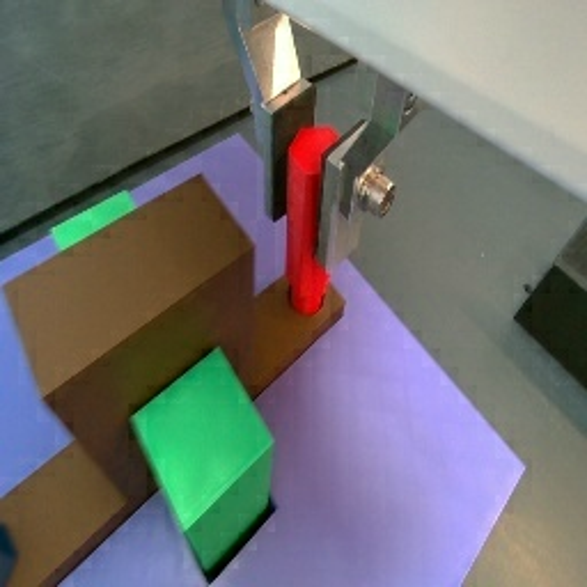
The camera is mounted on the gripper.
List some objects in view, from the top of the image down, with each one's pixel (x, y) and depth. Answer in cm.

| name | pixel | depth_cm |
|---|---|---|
| green block | [69, 232] | 13.2 |
| black block | [556, 315] | 24.6 |
| brown block | [106, 324] | 8.9 |
| brown block | [280, 335] | 17.3 |
| green block | [207, 445] | 10.0 |
| purple board | [386, 475] | 15.7 |
| brown block | [65, 507] | 13.2 |

